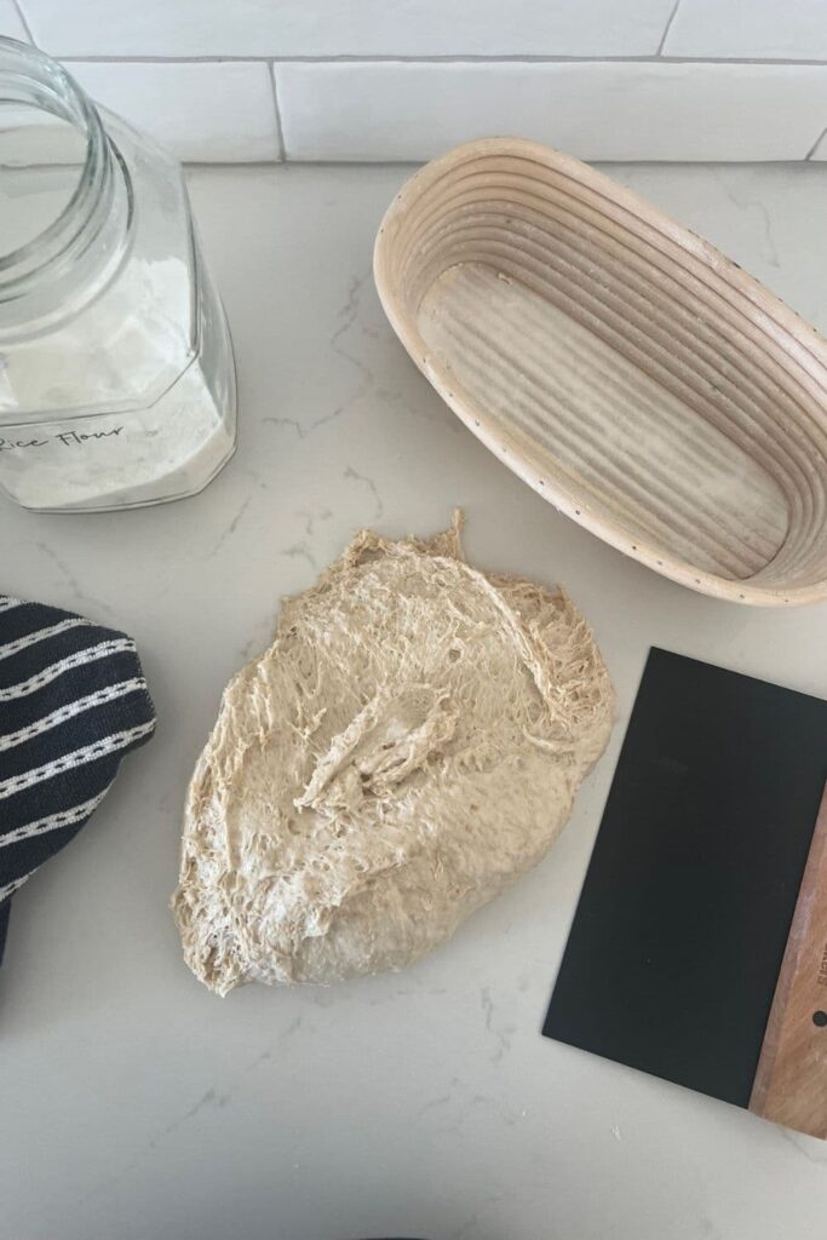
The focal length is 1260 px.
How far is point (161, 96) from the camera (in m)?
0.553
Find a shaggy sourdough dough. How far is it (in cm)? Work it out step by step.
Location: (384, 764)
Opposite edges: (202, 980), (540, 585)
Apparent span = √((540 - 202)² + (980 - 585)²) = 520 px
True span ≈ 20.0 cm
Distance from the camera = focal length × true span / apparent span = 1260 × 20.0 / 520 = 48.5 cm
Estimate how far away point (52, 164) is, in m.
0.461
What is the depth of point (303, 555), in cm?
55.2
